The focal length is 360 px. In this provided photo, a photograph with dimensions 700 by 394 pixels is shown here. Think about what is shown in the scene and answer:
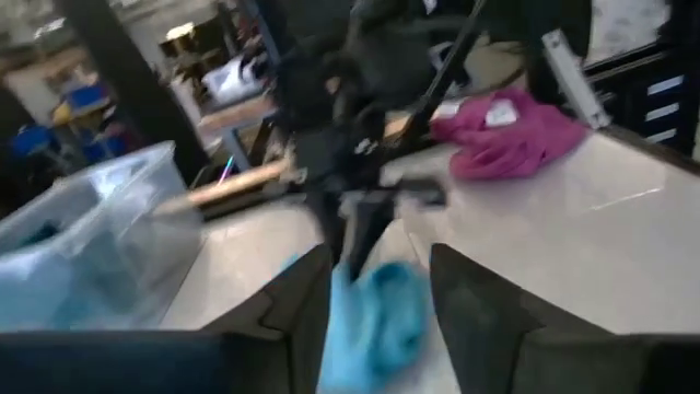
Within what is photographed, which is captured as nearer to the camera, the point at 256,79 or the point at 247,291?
the point at 247,291

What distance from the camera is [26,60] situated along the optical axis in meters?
3.993

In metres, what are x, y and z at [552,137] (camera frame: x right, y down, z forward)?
(0.240, -0.075, 0.421)

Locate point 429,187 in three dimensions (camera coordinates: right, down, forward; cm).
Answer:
(6.3, -1.0, 29.1)

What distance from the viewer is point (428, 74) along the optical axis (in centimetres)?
26.5

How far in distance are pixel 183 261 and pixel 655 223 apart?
0.526 meters

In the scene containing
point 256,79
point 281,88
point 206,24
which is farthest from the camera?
point 206,24

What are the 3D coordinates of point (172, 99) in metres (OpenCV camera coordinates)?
(-1.731, -0.972, 3.382)

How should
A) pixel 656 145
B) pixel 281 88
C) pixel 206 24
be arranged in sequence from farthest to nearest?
pixel 206 24
pixel 656 145
pixel 281 88

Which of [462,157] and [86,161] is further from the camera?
[86,161]

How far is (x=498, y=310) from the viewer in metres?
0.067

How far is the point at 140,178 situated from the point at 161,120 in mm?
3287

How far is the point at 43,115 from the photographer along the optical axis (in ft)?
13.930

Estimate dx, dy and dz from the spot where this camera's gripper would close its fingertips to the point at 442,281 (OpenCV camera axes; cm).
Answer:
(1.4, 0.3, -1.5)

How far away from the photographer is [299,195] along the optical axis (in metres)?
0.354

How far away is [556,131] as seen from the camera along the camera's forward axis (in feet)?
1.408

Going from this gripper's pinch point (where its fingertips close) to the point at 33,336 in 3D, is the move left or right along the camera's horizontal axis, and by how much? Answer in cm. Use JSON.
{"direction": "left", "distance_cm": 4.1}

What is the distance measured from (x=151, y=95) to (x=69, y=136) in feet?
6.560

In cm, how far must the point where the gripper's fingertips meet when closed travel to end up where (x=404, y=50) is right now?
20.3

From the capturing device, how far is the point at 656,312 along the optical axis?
23.5 centimetres

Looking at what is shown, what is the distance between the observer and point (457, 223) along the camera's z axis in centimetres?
38.3

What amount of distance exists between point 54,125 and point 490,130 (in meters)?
5.431

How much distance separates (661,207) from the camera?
309 millimetres

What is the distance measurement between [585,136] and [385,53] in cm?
32.4

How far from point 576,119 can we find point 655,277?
0.286 meters

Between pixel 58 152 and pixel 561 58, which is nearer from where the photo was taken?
pixel 561 58

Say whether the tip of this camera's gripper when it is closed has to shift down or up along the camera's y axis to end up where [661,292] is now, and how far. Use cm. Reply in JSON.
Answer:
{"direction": "down", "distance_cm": 4.6}
